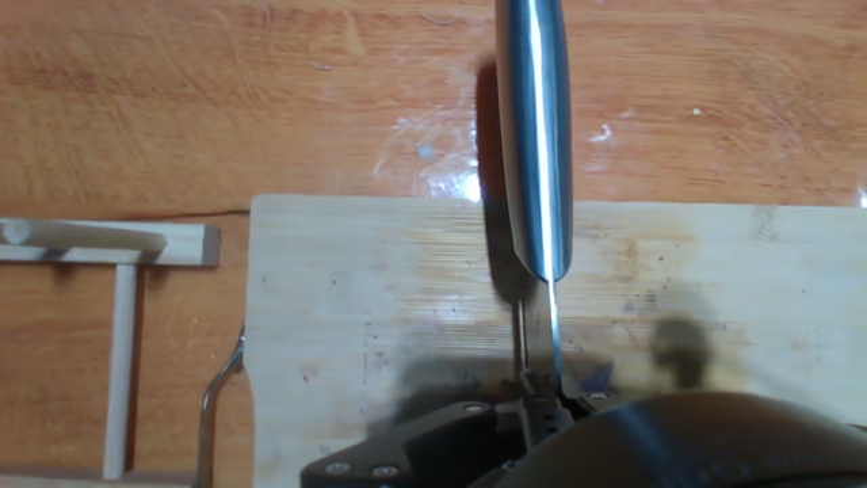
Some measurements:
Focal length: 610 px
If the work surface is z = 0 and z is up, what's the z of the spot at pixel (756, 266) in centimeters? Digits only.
1.8
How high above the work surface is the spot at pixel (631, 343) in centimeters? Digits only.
1.9
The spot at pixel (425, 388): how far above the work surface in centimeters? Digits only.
1.8
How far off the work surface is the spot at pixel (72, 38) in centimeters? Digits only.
0.0
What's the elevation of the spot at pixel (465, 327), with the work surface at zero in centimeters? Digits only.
1.8
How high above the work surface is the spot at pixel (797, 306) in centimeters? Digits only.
1.8
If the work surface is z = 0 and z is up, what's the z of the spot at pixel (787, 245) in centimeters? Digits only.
1.8
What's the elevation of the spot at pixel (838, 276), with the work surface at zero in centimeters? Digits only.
1.8
